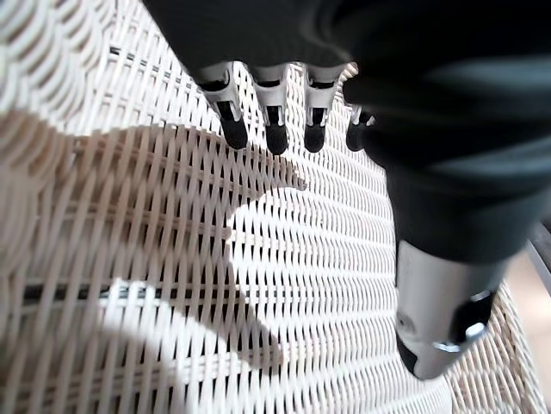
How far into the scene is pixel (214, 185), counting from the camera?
approx. 0.142 meters

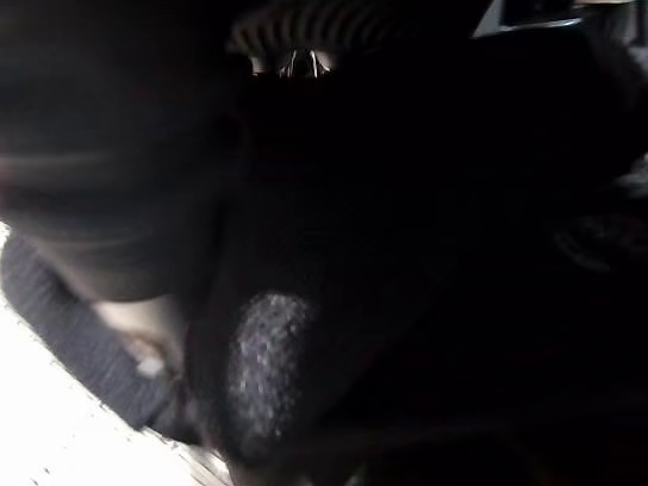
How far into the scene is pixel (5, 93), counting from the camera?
approx. 0.073 meters

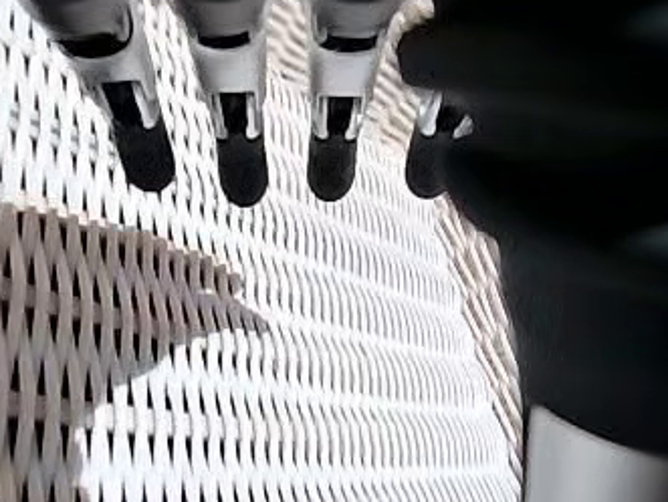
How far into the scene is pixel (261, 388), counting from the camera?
approx. 0.192 meters

